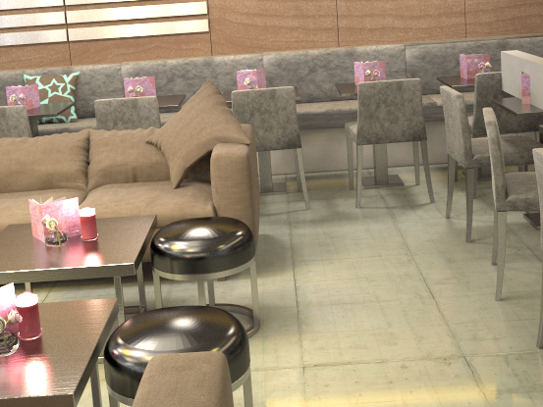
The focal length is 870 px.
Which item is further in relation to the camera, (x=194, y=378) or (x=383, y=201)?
(x=383, y=201)

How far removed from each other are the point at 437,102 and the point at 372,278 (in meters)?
2.33

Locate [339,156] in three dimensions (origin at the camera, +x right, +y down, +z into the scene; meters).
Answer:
(0.49, -0.34, 6.24)

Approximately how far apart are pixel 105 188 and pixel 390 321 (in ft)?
5.42

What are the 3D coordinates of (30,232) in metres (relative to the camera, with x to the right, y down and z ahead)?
(-1.02, 0.12, 3.71)

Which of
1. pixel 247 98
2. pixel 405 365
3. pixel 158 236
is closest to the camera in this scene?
pixel 405 365

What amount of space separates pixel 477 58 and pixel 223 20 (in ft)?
6.38

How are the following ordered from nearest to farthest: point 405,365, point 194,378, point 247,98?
point 194,378 → point 405,365 → point 247,98

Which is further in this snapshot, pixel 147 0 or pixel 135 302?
pixel 147 0

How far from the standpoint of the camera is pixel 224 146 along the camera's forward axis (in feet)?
13.6

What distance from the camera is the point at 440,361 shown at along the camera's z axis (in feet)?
10.6

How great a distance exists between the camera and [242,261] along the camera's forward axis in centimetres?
344

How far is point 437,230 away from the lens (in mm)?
4715

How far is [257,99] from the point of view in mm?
5092

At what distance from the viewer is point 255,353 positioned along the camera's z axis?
340 centimetres

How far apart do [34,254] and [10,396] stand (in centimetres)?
121

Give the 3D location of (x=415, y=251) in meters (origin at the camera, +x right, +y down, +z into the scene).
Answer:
(0.72, 0.24, 4.41)

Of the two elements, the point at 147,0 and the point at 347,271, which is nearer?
the point at 347,271

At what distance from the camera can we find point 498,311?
362 cm

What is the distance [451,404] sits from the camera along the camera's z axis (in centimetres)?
292

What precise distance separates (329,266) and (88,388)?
1.48m

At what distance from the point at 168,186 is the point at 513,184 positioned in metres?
1.68

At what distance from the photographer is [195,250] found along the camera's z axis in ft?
11.0
